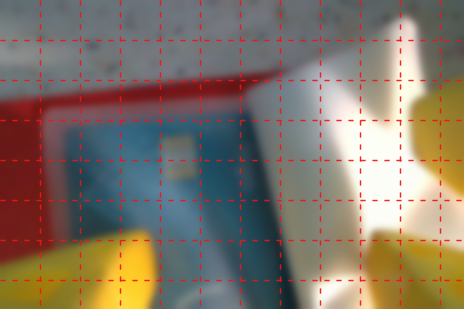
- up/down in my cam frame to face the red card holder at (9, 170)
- up
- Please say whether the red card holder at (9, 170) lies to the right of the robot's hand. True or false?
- false
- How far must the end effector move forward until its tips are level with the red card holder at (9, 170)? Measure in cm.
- roughly 0.6 cm
